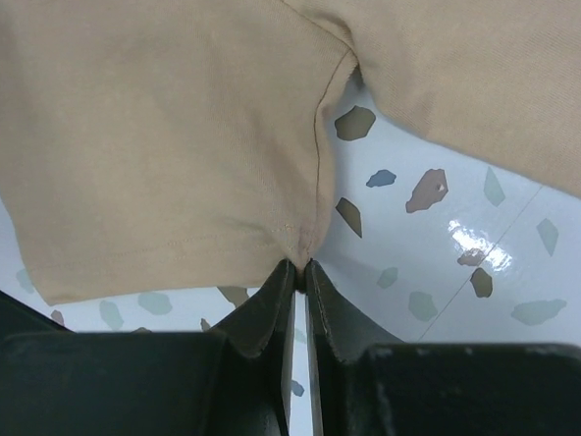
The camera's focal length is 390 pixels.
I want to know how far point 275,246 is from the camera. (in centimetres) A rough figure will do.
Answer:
17 centimetres.
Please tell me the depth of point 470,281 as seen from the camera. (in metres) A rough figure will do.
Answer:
0.16 metres.
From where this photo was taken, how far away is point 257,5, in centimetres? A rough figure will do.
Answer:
14 centimetres.
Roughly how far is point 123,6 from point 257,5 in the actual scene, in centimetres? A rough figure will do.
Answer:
6 centimetres.
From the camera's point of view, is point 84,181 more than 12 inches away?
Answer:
No.
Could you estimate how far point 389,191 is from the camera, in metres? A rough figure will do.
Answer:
0.15 metres.
